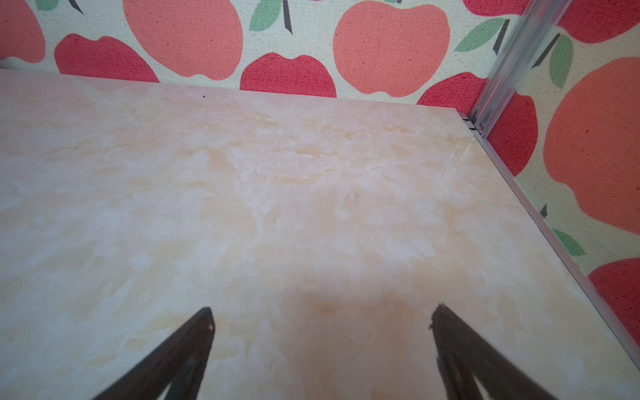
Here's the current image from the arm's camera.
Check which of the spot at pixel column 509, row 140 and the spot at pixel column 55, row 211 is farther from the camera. the spot at pixel column 509, row 140
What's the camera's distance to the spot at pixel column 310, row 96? 40.1 centimetres
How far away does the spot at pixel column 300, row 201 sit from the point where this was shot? 23.5 centimetres
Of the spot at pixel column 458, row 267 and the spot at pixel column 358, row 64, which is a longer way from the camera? the spot at pixel column 358, row 64
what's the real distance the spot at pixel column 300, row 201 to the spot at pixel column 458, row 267 15.7 centimetres
